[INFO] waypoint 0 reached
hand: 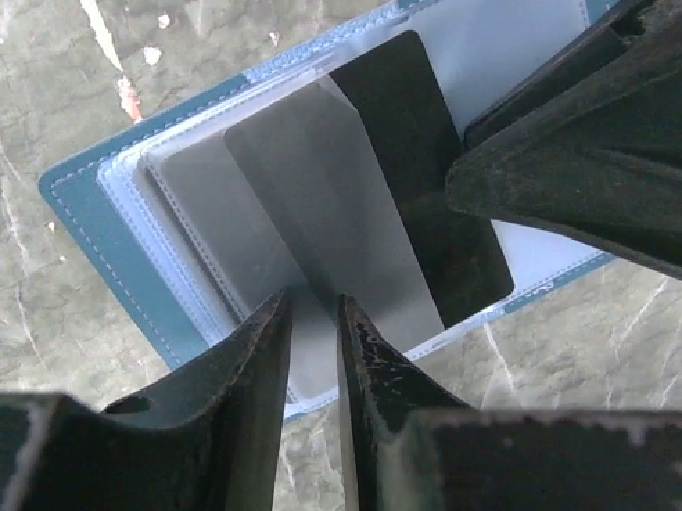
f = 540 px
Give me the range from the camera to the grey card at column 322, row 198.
140 mm
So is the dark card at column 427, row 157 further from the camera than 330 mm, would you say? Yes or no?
No
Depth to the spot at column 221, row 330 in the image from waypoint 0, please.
161 mm
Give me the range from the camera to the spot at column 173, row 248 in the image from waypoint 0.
148 mm
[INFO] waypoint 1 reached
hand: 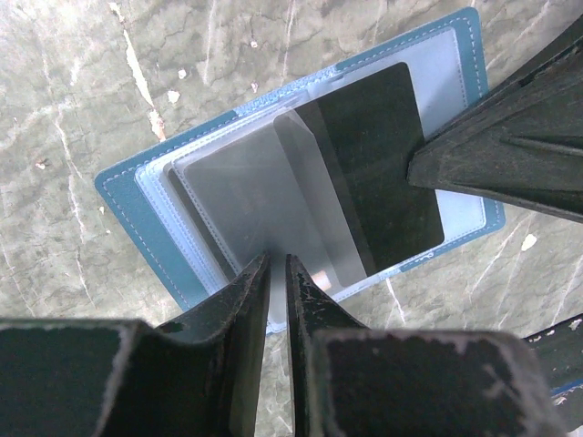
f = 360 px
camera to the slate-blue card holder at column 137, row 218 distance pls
144 mm
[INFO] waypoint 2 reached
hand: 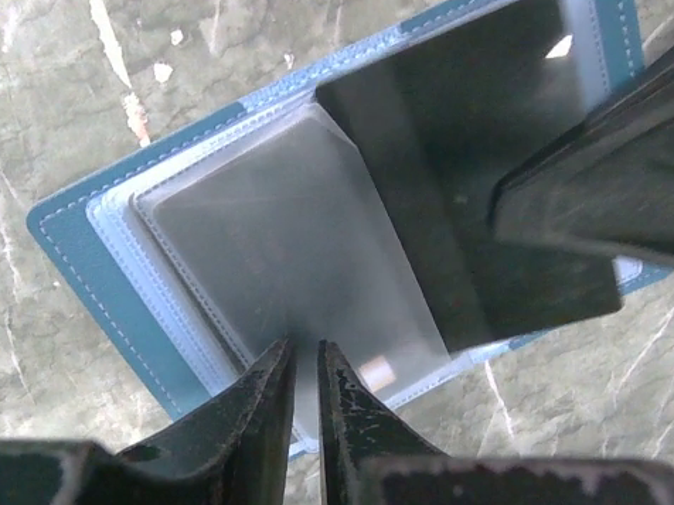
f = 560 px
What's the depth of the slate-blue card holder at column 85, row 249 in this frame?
138 mm
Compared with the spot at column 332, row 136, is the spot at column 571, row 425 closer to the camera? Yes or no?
No
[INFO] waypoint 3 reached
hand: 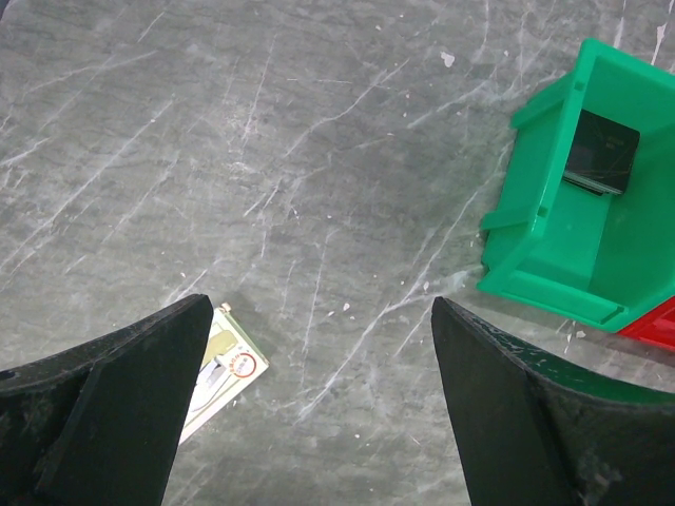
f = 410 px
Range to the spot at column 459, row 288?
339 mm
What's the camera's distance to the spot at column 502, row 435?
100 mm
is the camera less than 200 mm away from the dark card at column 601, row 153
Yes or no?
No
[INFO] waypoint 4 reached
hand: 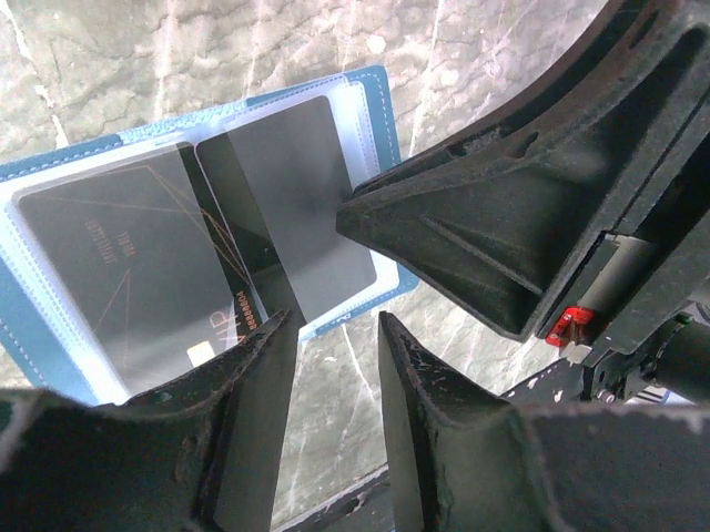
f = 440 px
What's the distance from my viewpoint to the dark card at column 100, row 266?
147 mm
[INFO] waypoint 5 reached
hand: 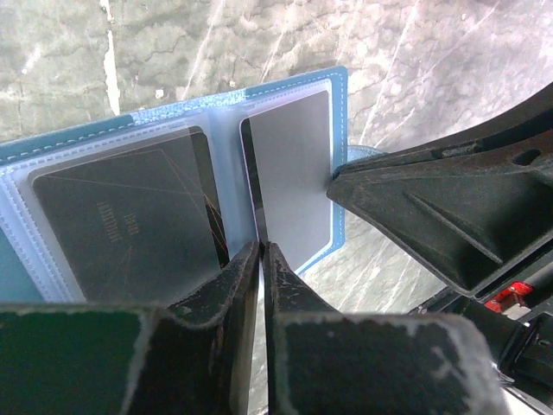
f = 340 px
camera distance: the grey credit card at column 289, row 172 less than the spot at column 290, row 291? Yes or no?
No
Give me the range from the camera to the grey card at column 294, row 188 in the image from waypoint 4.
172 mm
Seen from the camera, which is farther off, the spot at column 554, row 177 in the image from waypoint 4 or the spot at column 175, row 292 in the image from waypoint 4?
The spot at column 175, row 292 in the image from waypoint 4
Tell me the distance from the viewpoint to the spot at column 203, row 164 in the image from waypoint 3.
315 mm
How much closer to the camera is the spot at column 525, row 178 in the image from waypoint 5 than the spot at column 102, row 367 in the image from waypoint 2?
23 mm
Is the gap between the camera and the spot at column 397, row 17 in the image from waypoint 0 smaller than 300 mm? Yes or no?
Yes
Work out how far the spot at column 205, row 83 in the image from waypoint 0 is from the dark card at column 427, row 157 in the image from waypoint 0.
60 mm
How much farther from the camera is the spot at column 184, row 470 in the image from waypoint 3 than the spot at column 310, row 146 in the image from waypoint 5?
147 mm
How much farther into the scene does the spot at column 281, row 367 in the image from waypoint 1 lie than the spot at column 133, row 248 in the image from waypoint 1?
42 mm
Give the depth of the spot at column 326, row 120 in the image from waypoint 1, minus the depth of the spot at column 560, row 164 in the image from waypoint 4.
29 mm
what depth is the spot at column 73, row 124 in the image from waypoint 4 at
134 mm
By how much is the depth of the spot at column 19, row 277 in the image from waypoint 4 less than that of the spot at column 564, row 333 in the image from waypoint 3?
212 mm
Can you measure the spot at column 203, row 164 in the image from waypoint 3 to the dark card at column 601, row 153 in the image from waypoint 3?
322 mm
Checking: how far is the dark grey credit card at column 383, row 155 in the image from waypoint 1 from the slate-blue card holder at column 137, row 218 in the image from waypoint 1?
103 mm
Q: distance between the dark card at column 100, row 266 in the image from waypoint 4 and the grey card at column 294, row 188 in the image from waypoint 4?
74 mm
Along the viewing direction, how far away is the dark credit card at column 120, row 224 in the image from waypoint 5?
120 mm
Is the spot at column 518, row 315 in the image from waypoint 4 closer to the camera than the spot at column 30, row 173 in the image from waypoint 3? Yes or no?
Yes
